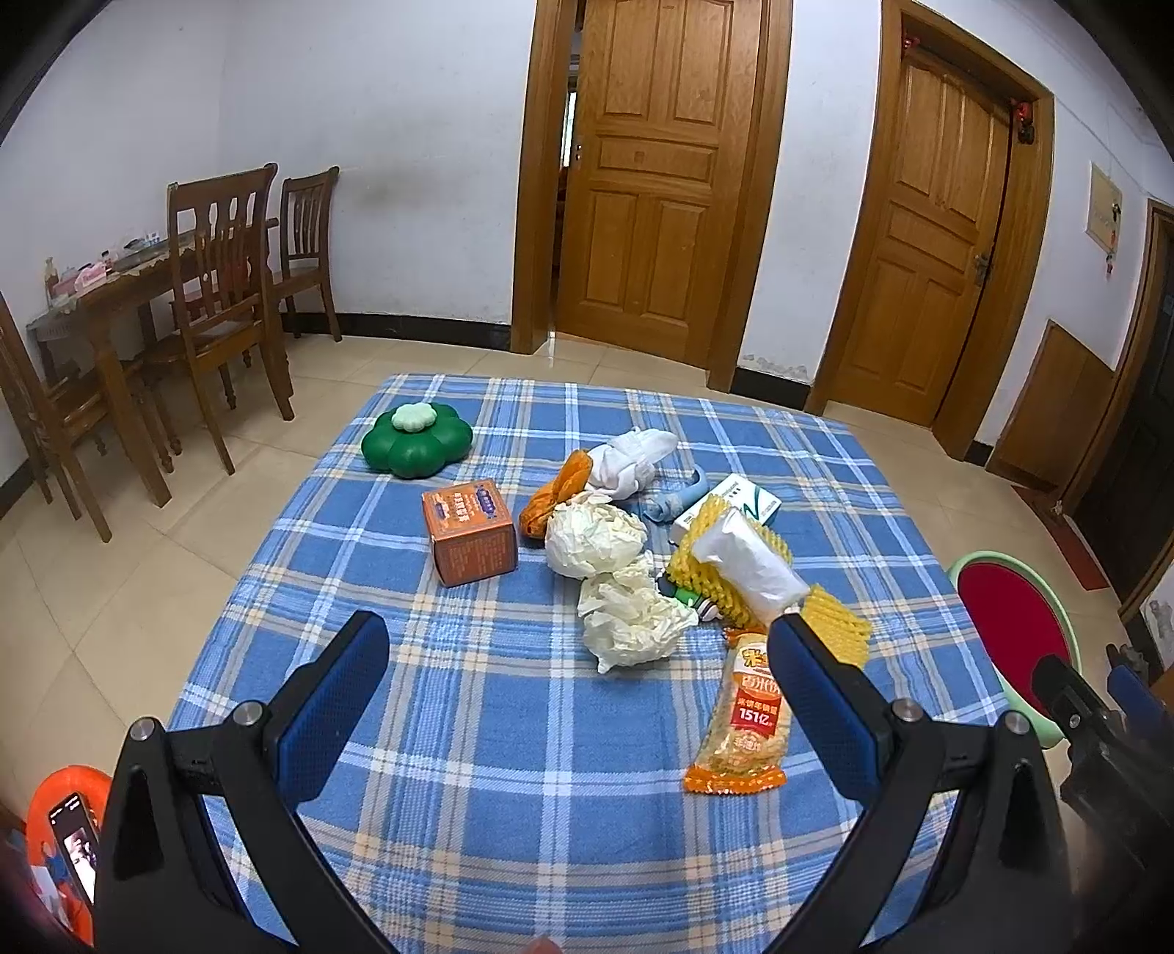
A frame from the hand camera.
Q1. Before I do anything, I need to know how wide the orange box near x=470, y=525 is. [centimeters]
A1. 4.8 cm

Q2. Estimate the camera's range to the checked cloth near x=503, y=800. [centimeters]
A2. 17.1 cm

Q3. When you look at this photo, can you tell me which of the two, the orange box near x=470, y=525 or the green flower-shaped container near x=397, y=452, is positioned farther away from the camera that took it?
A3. the green flower-shaped container

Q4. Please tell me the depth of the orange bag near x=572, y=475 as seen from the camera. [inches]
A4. 11.3 in

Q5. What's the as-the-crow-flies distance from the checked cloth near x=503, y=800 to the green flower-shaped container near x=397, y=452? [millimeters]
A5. 265 mm

